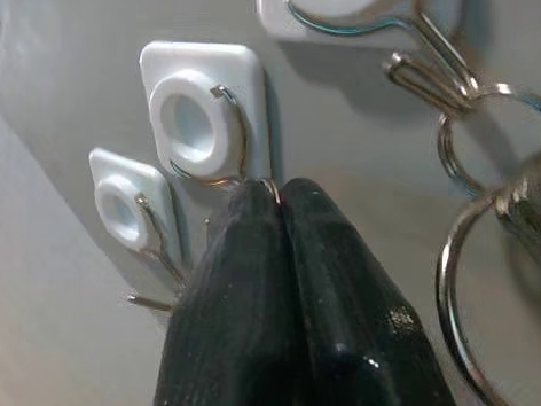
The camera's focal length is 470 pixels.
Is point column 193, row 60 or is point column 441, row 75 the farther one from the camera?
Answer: Point column 193, row 60
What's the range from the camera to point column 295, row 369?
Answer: 6.0 cm
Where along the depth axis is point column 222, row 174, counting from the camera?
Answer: 14.0 cm
